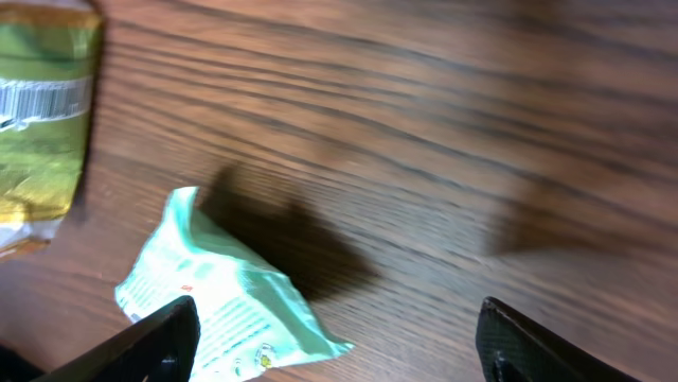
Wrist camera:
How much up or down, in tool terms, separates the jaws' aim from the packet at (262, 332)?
Estimate: 1.0 inches down.
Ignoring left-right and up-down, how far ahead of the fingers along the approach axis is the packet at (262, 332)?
0.7 inches.
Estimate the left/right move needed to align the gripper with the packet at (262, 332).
1.0 inches left, roughly.
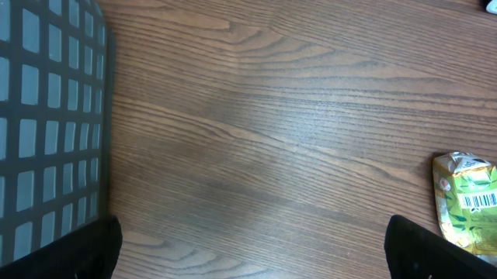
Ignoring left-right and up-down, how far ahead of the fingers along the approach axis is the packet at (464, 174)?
6.2 inches.
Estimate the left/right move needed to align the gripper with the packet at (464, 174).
9.2 inches right, roughly.
